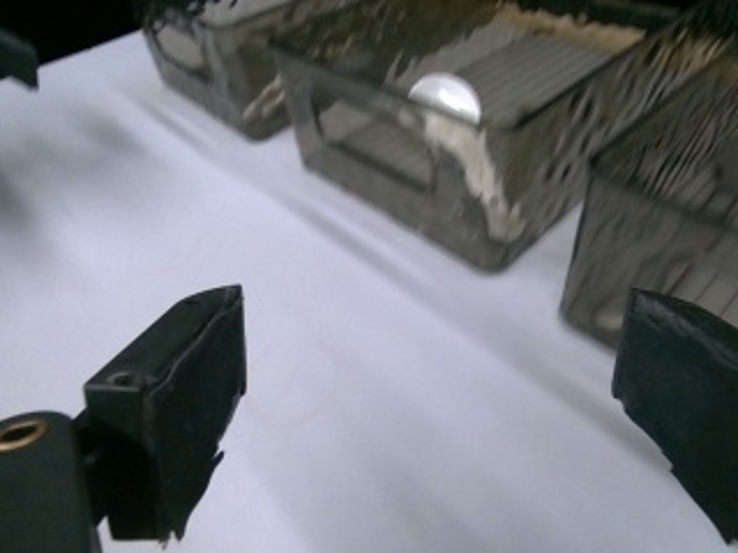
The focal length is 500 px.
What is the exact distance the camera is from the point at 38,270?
0.275m

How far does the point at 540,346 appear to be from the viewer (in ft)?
0.636

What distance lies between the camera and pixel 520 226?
21.9 cm

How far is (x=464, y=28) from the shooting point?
0.376 metres

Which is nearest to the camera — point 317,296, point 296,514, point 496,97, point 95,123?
point 296,514

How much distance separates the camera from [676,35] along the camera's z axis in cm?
23.1

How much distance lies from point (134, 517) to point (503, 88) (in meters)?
0.348

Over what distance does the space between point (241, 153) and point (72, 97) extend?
8.02 inches

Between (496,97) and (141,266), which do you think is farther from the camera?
(496,97)

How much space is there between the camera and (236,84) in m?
0.309

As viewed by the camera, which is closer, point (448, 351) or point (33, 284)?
point (448, 351)

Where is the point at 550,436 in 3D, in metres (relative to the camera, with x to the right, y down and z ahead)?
(0.062, 0.055, 0.169)

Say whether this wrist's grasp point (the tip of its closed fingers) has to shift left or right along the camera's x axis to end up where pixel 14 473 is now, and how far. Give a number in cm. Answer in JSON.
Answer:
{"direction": "left", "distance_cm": 4.8}

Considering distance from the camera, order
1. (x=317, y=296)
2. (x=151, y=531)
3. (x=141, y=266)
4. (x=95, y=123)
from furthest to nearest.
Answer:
1. (x=95, y=123)
2. (x=141, y=266)
3. (x=317, y=296)
4. (x=151, y=531)

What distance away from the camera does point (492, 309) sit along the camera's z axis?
8.28 inches

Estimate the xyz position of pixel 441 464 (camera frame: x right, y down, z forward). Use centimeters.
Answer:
(2.5, 6.3, 16.8)

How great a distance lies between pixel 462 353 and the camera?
198mm

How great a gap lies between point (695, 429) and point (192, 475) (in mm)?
75

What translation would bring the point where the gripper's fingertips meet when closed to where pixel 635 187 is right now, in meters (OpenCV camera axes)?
(0.069, -0.033, 0.036)

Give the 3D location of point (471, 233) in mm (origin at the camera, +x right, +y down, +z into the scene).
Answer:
(45, -19, 219)

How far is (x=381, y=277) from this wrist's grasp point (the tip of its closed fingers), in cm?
12.2

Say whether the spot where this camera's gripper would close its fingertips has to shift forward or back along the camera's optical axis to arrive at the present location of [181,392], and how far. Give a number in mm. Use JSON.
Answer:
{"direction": "back", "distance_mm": 44}

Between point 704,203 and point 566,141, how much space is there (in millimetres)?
93

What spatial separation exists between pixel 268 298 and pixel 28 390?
0.109 metres

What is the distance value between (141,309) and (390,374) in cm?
12.8

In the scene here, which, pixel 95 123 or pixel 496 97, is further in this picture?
pixel 95 123

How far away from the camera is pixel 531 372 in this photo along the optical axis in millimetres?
187
